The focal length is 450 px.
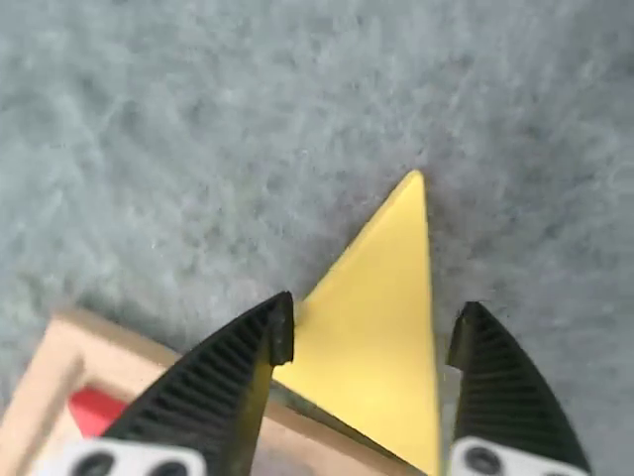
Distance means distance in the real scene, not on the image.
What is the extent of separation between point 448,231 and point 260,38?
0.07 metres

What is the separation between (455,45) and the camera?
111 mm

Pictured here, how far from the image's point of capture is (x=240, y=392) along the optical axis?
89 millimetres

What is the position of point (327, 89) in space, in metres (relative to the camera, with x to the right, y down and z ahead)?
(0.000, -0.038, 0.113)

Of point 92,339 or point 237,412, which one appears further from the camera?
point 92,339

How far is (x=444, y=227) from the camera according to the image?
125mm

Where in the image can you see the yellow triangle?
(388,288)

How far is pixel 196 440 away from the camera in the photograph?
0.08 meters

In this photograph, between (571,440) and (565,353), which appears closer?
(571,440)

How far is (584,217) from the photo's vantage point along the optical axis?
0.412 ft

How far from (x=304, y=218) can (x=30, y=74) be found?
0.08 metres

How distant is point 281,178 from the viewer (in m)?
0.12

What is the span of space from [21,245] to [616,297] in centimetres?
17.1

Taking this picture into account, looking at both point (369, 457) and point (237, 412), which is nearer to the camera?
point (237, 412)

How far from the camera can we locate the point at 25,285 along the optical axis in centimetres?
12.6

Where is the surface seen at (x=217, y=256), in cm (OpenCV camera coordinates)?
(-3.1, 0.5, 12.6)

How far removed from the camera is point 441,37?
4.34 inches

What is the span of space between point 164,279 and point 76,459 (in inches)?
2.45
